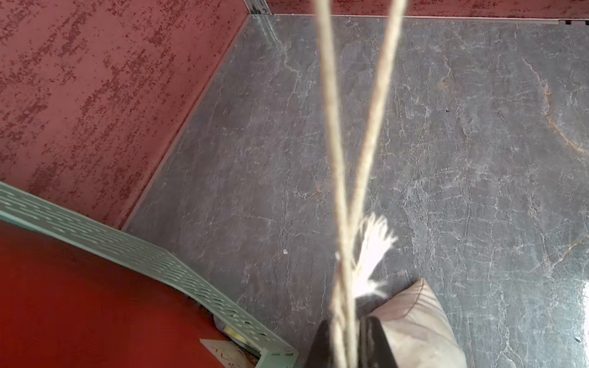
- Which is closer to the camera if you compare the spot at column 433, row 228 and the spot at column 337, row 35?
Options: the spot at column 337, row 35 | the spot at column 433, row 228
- the spot at column 433, row 228
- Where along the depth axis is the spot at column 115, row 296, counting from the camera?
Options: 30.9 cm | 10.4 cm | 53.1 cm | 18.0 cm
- 30.9 cm
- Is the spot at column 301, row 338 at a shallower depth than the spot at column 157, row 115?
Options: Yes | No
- Yes
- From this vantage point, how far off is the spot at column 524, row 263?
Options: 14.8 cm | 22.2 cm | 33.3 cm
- 33.3 cm
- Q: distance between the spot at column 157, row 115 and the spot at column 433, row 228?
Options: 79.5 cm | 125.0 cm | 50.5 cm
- 50.5 cm
